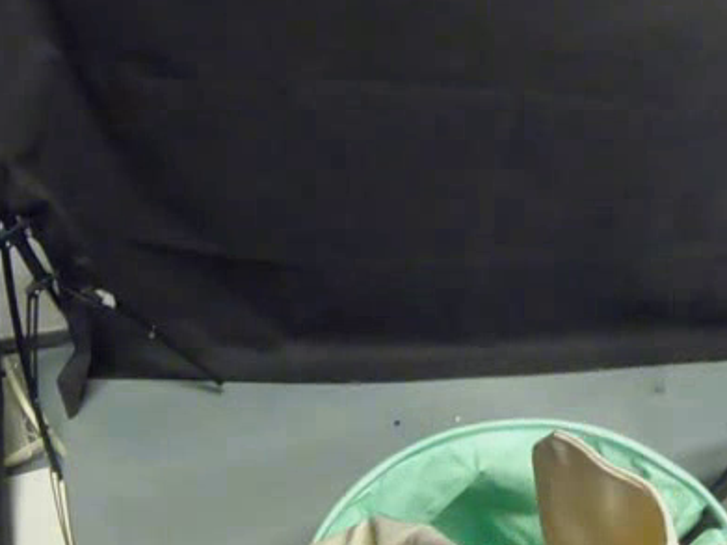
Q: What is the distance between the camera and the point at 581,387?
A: 124.3 centimetres.
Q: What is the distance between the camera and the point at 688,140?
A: 91.3 centimetres.
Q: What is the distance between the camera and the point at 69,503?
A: 100.4 centimetres.
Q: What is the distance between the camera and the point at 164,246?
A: 104.4 centimetres.
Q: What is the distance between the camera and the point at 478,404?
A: 121.1 centimetres.
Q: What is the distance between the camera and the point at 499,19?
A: 77.1 centimetres.
